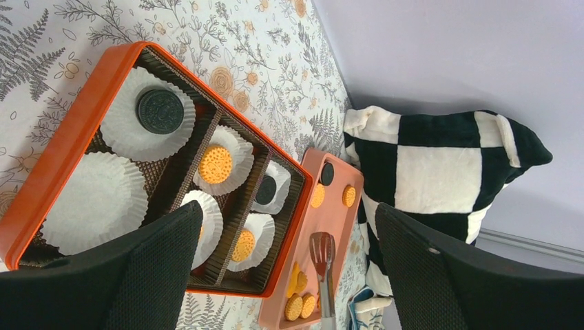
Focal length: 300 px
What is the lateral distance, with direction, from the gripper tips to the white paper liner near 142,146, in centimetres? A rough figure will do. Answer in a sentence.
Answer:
The side-to-side move that centers the gripper on the white paper liner near 142,146 is 15 centimetres to the left.
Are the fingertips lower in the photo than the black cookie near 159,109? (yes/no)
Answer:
Yes.
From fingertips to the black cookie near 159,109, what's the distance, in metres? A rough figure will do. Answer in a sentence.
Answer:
The black cookie near 159,109 lies roughly 0.22 metres from the fingertips.
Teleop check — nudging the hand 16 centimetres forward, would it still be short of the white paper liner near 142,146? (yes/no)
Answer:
no
